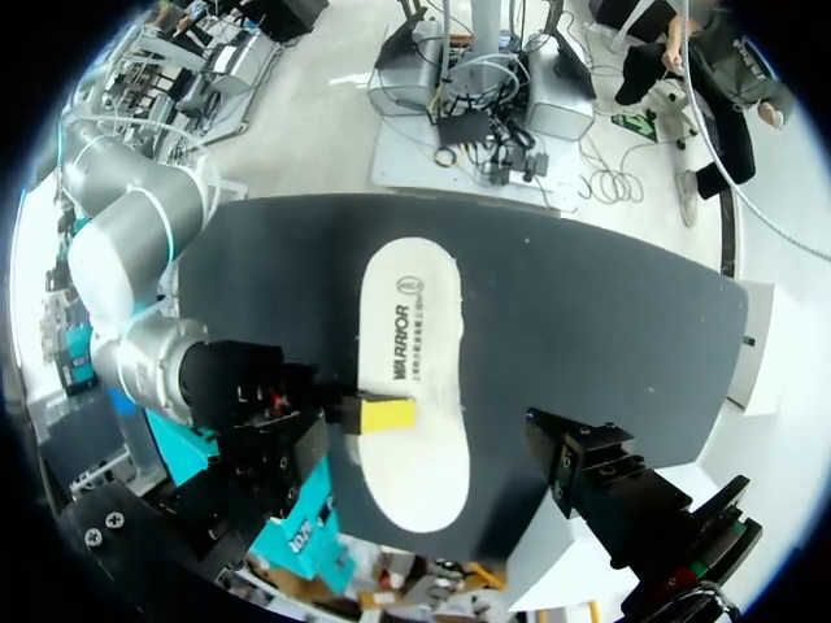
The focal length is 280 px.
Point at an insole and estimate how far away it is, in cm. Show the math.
Position in the image: (409, 378)
Edge pixels: (358, 388), (458, 383)
Apparent size = sqrt((458 - 358)^2 + (388 - 383)^2) = 100 px
Real size: about 7.0 cm
Distance from the camera = focal length * real size / apparent size = 280 * 7.0 / 100 = 19.6 cm
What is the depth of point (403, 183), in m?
0.952
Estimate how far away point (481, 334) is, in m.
0.338
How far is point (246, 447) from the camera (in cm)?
6.2
